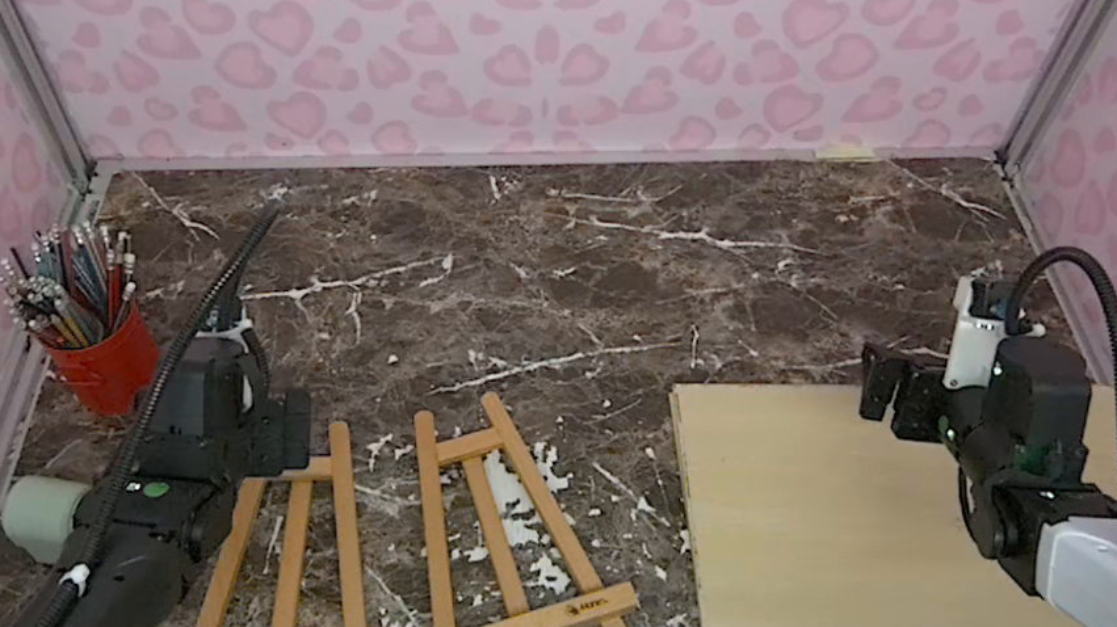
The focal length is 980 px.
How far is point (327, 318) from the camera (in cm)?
109.0
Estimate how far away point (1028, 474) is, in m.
0.687
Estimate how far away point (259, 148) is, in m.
1.266
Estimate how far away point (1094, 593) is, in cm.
57.8
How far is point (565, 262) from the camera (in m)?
1.132
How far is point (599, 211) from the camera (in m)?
1.182
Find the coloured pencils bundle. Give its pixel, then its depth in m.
(74, 285), 0.971 m
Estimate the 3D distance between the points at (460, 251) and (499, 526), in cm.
34.5
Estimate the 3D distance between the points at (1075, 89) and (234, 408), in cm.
102.5
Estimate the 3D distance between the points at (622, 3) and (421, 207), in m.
0.338
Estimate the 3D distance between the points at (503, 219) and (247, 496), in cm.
43.9
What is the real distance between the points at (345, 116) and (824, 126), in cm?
60.5
